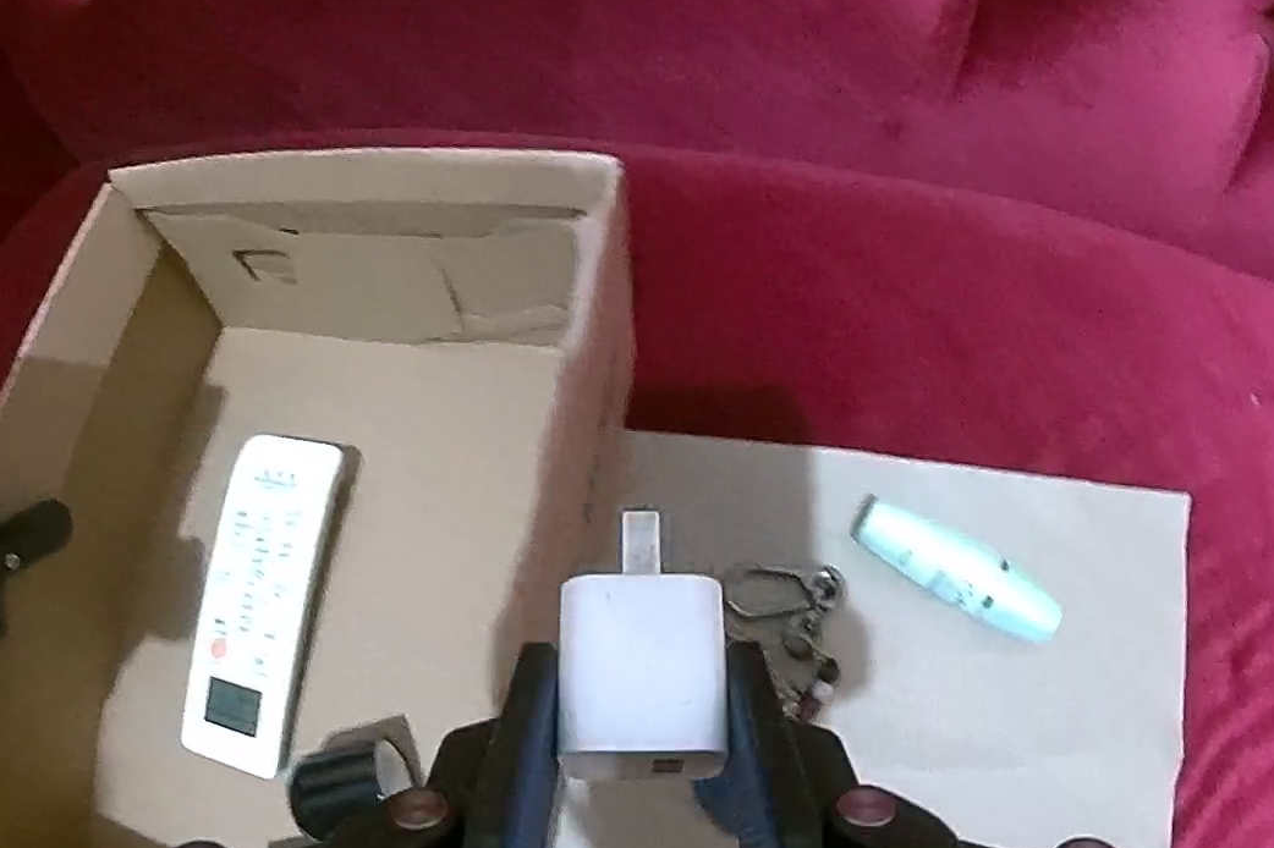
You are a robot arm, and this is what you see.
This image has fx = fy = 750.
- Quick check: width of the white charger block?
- 25 millimeters
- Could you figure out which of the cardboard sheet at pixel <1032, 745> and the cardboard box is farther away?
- The cardboard box
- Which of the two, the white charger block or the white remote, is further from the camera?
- The white remote
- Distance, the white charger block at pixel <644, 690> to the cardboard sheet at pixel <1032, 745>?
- 221 millimeters
